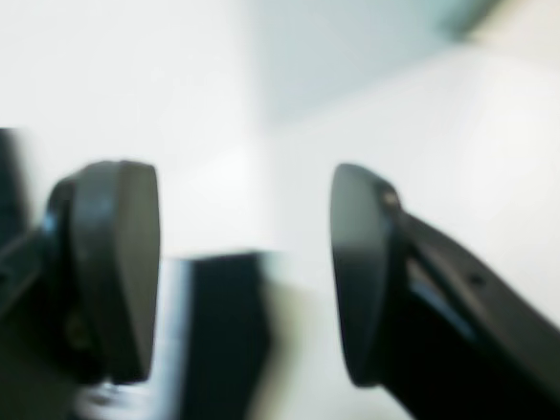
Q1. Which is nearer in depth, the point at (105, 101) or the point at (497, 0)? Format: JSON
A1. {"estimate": "point at (105, 101)"}

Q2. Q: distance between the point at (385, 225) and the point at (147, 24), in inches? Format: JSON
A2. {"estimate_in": 8.3}

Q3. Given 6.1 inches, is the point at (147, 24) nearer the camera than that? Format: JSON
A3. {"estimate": false}

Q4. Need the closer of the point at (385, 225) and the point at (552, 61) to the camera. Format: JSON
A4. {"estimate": "point at (385, 225)"}

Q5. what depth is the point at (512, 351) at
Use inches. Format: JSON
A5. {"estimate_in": 2.6}

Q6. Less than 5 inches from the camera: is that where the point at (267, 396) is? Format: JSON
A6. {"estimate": false}

